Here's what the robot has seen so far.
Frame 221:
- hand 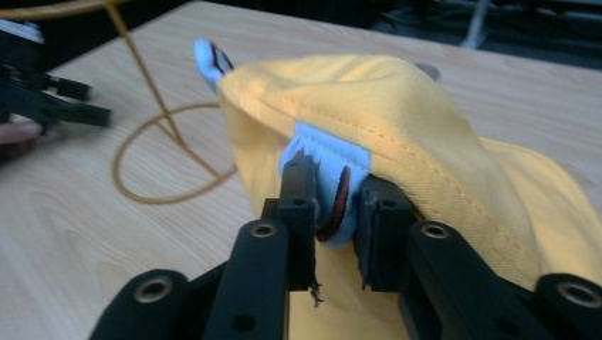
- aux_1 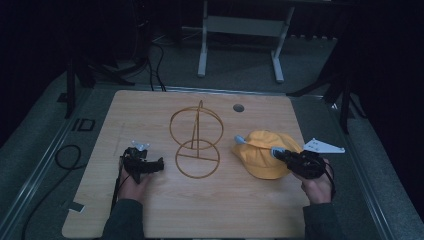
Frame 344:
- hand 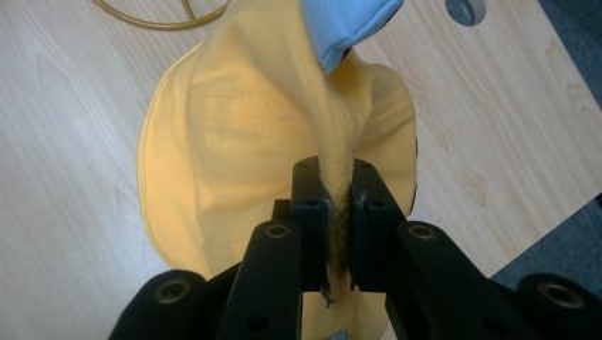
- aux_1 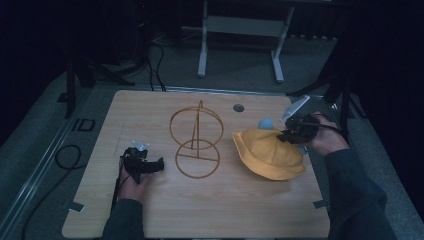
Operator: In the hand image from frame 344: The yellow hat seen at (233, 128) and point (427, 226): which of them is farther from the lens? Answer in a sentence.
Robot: It's the yellow hat seen at (233, 128).
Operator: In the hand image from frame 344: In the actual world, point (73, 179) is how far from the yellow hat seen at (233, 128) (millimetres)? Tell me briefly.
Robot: Best guess: 191 millimetres.
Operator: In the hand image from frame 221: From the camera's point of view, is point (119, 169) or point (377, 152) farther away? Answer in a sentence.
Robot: Point (119, 169) is the more distant one.
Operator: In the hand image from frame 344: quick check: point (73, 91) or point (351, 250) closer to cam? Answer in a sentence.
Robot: I'd say point (351, 250).
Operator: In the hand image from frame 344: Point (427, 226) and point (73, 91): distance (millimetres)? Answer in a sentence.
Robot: They're about 293 millimetres apart.
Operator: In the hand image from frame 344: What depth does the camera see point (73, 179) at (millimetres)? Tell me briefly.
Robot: Somewhere near 247 millimetres.
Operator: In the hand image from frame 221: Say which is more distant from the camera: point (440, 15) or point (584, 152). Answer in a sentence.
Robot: That's point (440, 15).
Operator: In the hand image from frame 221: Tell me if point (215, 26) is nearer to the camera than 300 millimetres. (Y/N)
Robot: N
